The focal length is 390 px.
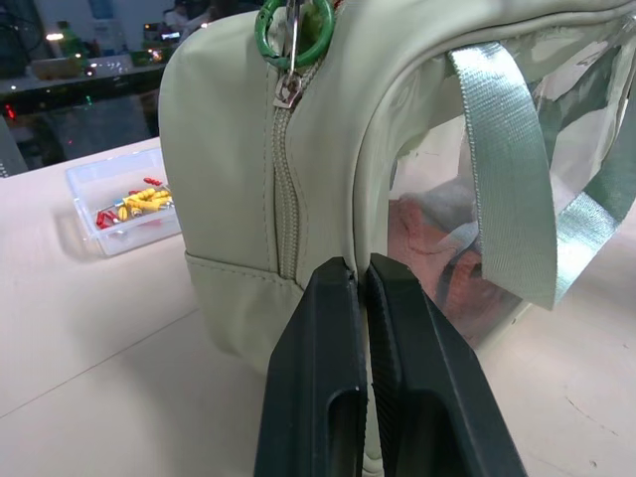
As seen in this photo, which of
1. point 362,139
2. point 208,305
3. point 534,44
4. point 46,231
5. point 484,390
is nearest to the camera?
point 484,390

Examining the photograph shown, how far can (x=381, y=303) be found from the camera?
75 millimetres

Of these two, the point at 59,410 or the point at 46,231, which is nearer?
the point at 59,410

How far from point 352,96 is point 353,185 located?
0.072 ft

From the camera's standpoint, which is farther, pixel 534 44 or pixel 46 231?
pixel 46 231

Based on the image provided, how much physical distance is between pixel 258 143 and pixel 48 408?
0.173 m

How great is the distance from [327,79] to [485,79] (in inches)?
1.62

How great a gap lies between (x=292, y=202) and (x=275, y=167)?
13mm

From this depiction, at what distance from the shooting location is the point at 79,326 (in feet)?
0.794

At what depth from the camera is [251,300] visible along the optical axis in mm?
162

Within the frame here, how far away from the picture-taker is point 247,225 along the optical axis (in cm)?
14.6

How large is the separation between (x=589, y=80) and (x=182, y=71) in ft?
0.593

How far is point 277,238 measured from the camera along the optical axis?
0.463ft

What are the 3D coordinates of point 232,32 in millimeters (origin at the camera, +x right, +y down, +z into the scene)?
(-29, -71, 132)

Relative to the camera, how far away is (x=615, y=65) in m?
0.180

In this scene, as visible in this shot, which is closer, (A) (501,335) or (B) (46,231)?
(A) (501,335)

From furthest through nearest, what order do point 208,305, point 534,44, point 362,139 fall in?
point 208,305, point 534,44, point 362,139

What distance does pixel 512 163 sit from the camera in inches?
4.26

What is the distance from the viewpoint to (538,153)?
4.27 inches

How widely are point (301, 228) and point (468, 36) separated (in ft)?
0.235

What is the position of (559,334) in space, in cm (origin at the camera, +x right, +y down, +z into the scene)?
(12.7, 5.0, 20.4)

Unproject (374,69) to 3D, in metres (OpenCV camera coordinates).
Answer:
(0.014, -0.042, 0.097)

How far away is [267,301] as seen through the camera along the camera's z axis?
0.509 feet
